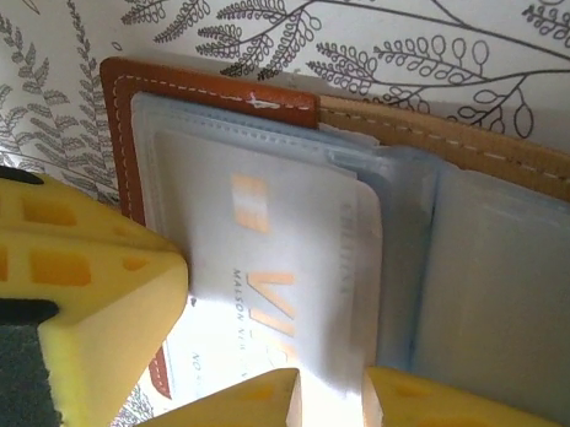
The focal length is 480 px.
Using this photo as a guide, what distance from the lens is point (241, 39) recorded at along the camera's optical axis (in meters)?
0.09

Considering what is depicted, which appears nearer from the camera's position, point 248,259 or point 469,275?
point 469,275

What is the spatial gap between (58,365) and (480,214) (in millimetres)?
68

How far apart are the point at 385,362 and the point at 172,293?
4.7 cm

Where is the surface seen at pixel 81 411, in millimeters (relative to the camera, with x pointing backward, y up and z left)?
(-85, -34, 35)

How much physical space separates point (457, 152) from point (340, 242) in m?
0.03

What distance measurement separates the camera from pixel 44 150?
0.15 metres

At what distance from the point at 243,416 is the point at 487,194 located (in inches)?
1.91

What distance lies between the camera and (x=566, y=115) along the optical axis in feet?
0.20

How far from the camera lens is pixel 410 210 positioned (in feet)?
0.24

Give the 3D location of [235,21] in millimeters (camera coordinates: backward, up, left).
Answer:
(-90, 36, 9)

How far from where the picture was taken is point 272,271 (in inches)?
3.73

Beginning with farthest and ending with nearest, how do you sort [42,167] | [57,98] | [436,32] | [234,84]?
1. [42,167]
2. [57,98]
3. [234,84]
4. [436,32]

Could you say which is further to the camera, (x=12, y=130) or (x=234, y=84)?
(x=12, y=130)

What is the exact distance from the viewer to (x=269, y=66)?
3.50 inches

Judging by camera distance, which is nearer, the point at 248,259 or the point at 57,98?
the point at 248,259

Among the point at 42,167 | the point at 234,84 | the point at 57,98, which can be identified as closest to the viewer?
the point at 234,84

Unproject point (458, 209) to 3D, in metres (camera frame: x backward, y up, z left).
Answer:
(-0.069, 0.001, -0.026)

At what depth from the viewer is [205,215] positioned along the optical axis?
10.1 centimetres

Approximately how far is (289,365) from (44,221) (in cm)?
6.0

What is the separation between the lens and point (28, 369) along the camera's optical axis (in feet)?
0.25

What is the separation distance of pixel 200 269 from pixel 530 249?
0.07m

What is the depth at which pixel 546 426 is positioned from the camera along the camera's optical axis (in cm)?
6.3
